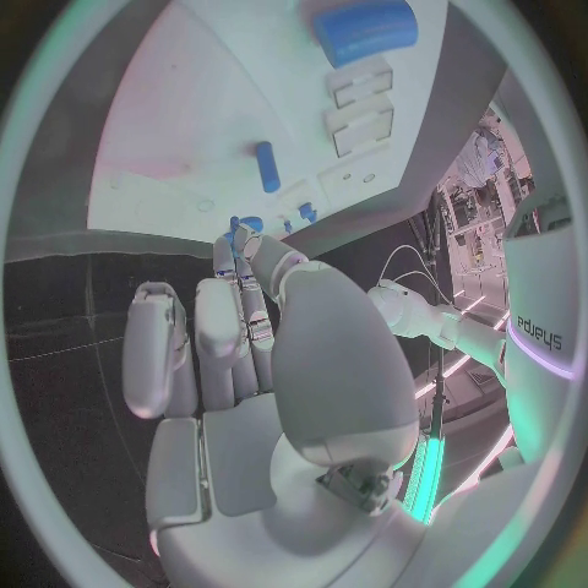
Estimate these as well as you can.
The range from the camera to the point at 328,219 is 40 cm.
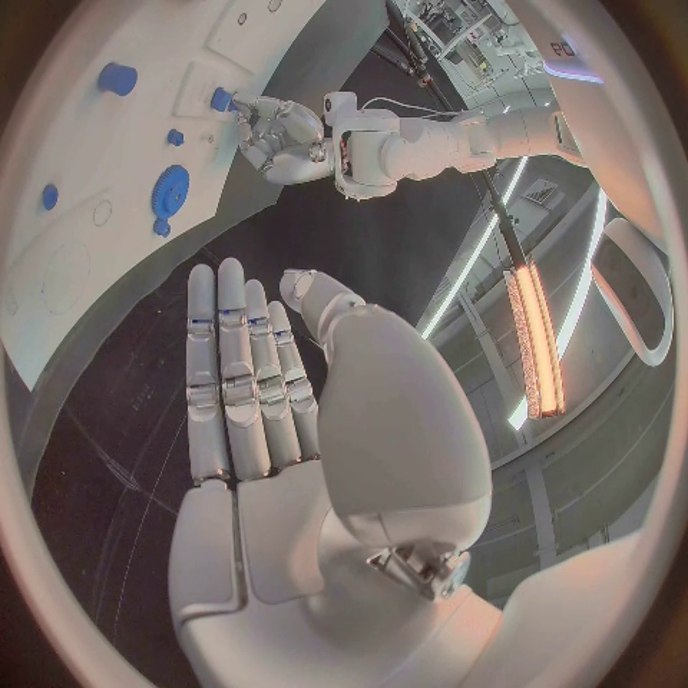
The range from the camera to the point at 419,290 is 113 cm.
